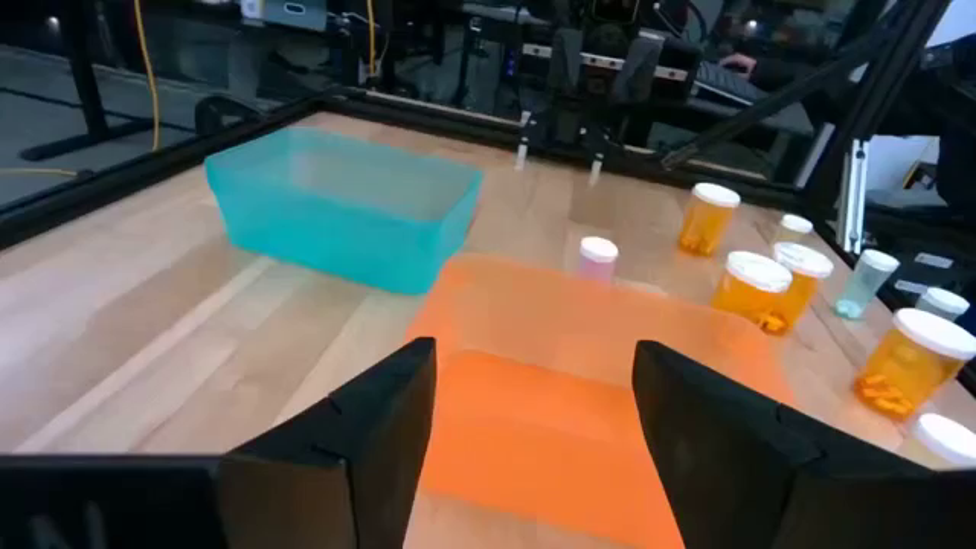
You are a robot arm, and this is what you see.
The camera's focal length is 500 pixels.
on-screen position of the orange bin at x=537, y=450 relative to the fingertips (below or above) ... below
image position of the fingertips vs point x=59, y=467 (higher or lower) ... higher
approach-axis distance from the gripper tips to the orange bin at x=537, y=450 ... 8 cm
